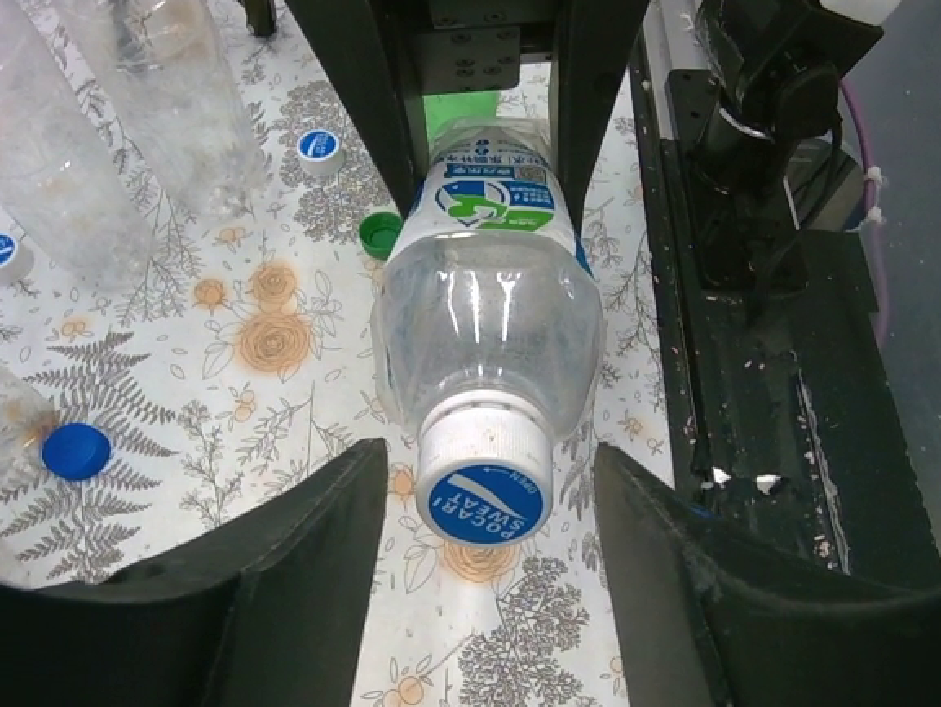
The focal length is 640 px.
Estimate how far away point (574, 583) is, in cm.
33.1
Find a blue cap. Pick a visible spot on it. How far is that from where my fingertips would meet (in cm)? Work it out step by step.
Where the fingertips would meet: pixel (490, 457), depth ≈ 14.9 cm
Blue cap: pixel (75, 454), depth ≈ 33.9 cm
Ahead = object depth - fingertip depth = 33.9 - 14.9 = 19.0 cm
Right of the fingertips ≈ -22.3 cm
Down from the fingertips ≈ 2.2 cm
Straight-line distance = √(ahead² + right² + down²) = √(19.0² + (-22.3)² + 2.2²) = 29.4 cm
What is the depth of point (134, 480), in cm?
34.4
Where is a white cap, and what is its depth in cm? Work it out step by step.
Position in the image: (485, 443)
Opposite edges: (484, 391), (484, 546)
Size in pixels = 546 - 391 = 155 px
Real size ≈ 3.4 cm
Distance = focal length × real size / size in pixels = 640 × 3.4 / 155 = 14.0 cm
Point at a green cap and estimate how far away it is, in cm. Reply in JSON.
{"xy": [380, 231], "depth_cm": 41.8}
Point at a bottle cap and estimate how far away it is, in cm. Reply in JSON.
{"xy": [13, 252], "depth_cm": 38.8}
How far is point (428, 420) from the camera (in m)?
0.147
